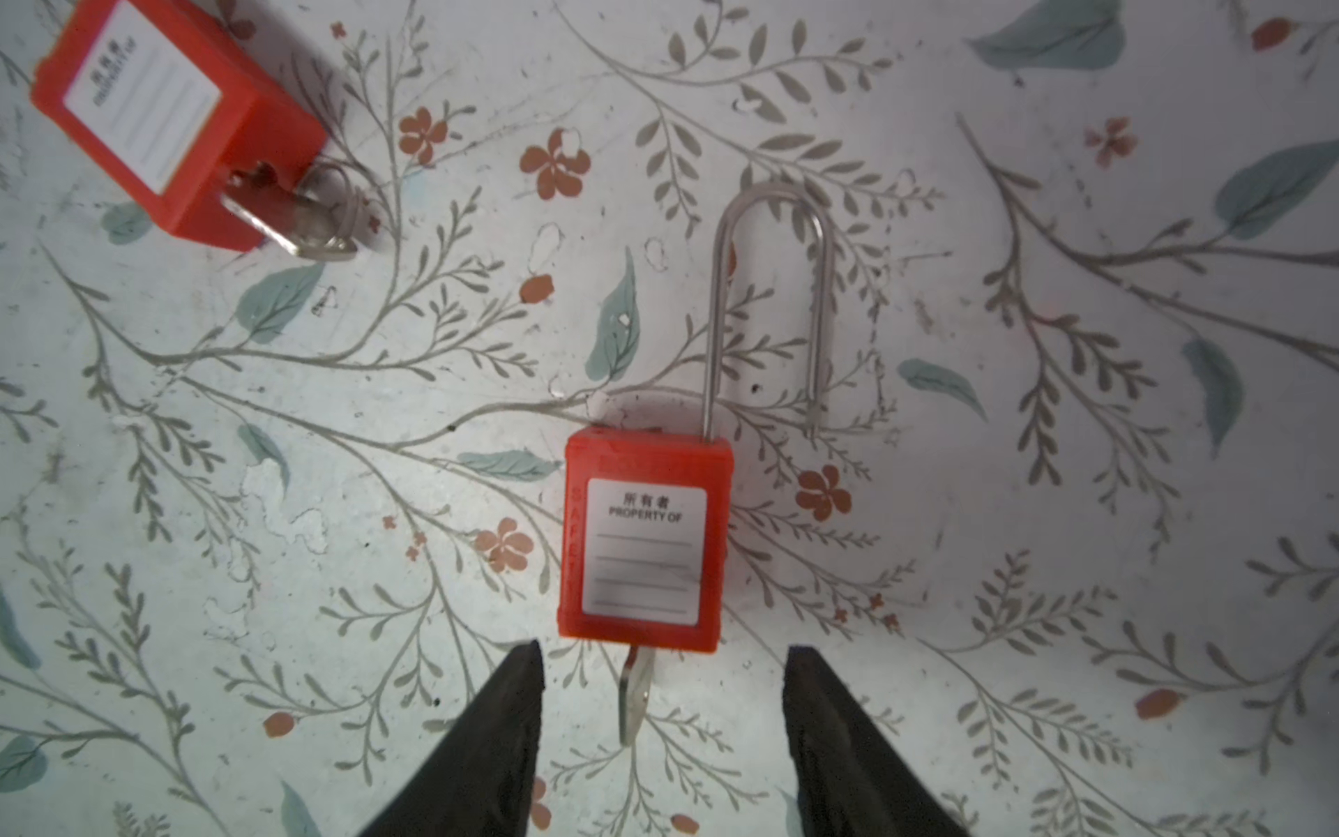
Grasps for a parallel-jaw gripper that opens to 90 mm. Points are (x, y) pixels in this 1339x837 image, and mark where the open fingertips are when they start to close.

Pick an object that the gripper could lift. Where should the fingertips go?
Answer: [[536, 508], [767, 536]]

